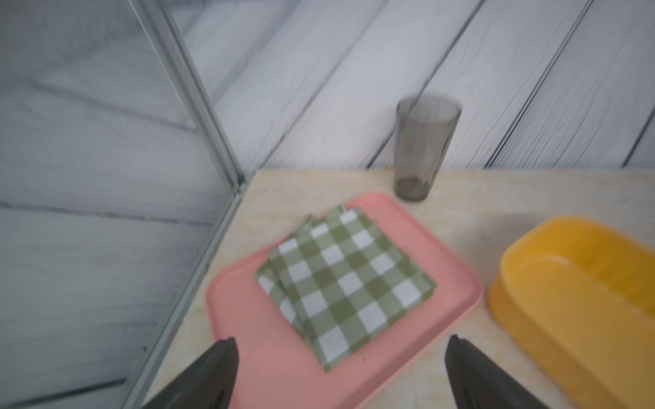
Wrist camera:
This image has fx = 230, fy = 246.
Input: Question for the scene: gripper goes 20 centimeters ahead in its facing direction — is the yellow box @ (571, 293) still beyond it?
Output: No.
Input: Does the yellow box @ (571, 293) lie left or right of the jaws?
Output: right
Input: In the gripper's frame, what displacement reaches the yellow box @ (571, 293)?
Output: 27.5 centimeters to the right, then 10.7 centimeters down, then 13.5 centimeters forward.
